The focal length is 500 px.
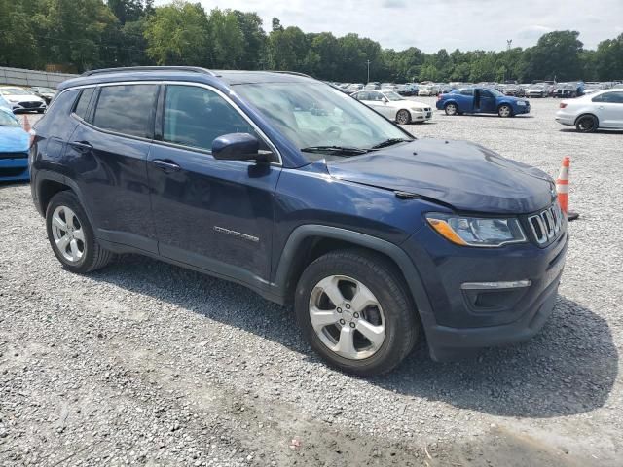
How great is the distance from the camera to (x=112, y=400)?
2965 millimetres

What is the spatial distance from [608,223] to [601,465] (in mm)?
4972

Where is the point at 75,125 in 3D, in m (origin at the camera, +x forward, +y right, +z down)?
(4.50, -2.11, -0.96)

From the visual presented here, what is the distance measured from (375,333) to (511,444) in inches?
35.8

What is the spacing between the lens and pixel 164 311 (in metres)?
4.11

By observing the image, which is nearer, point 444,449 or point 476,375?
point 444,449

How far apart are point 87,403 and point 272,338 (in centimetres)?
128

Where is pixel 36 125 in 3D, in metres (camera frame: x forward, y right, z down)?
(4.90, -2.67, -1.05)

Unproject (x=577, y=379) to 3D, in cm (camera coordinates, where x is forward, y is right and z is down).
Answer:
(313, 165, 91)

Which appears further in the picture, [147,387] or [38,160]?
[38,160]

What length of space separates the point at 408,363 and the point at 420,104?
2022cm

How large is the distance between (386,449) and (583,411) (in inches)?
46.4

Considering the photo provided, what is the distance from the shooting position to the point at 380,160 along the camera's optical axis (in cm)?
325

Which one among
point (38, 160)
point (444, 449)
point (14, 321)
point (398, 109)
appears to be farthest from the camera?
point (398, 109)

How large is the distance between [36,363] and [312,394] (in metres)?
1.88

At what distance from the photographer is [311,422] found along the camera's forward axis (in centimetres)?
278

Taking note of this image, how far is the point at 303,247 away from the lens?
3.20 m

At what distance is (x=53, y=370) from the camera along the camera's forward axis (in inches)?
129

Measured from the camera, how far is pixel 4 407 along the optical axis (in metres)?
2.91

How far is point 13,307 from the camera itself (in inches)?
164

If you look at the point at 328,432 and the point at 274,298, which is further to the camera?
the point at 274,298

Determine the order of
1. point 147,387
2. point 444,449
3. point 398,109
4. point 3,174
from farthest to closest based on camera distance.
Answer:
point 398,109
point 3,174
point 147,387
point 444,449

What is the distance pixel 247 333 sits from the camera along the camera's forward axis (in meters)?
3.75
